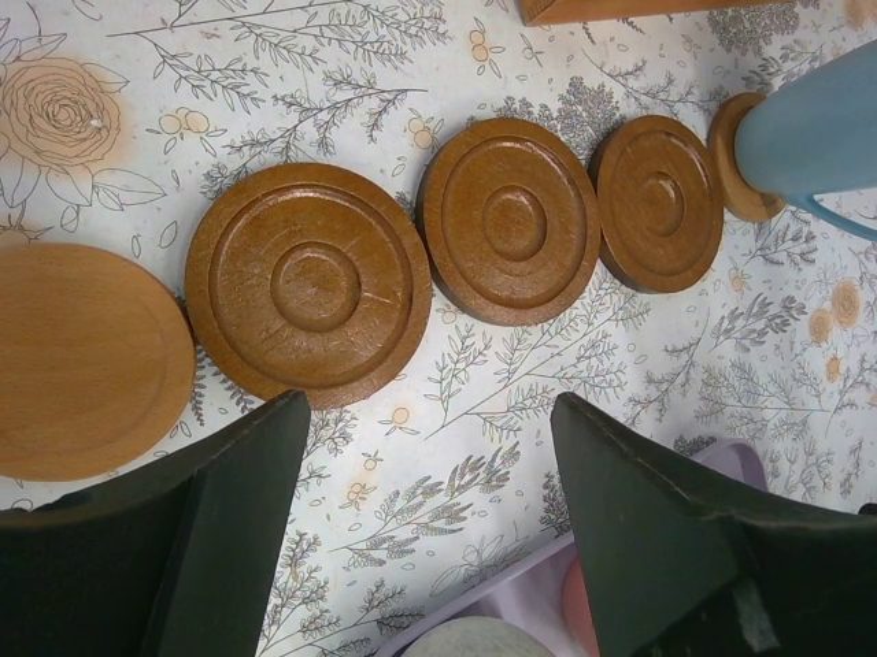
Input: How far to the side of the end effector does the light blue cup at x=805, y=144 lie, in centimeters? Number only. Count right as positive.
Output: +22.0
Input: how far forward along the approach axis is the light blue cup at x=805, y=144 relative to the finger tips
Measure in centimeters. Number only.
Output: 20.6
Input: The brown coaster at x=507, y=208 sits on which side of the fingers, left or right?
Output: right
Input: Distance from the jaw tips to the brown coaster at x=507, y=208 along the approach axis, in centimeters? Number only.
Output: 15.1
